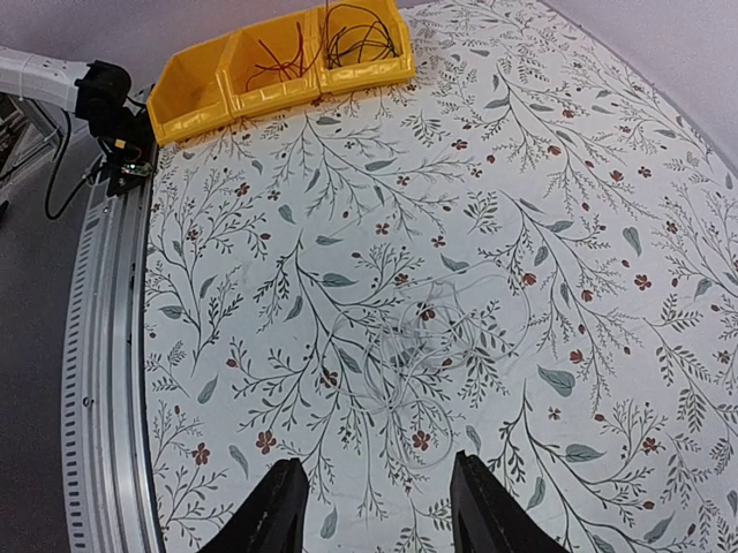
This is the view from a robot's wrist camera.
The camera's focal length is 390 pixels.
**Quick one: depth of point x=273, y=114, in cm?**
49.3 cm

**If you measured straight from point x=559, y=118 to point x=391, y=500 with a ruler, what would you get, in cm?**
43.4 cm

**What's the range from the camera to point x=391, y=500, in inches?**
9.9 in

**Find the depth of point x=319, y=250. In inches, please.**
14.5 in

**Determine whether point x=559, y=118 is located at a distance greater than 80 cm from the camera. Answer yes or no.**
No

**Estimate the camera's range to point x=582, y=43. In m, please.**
0.481 m

